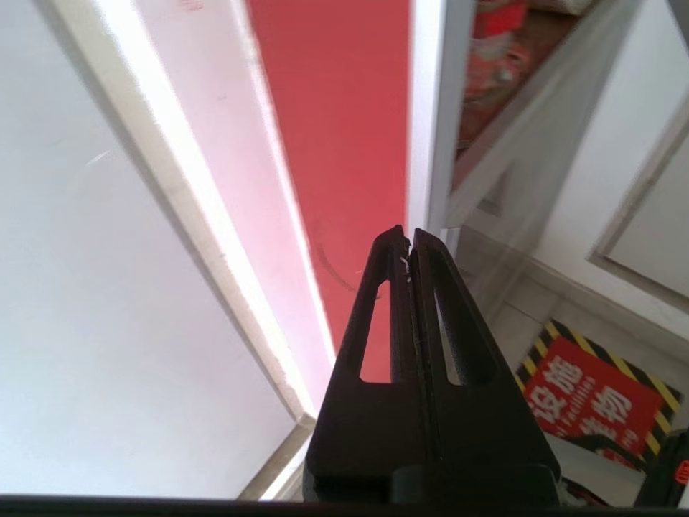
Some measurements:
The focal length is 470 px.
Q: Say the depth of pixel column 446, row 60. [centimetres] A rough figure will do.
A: 30 cm
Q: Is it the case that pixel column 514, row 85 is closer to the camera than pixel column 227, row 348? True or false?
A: true
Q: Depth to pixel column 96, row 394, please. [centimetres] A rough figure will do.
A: 51 cm
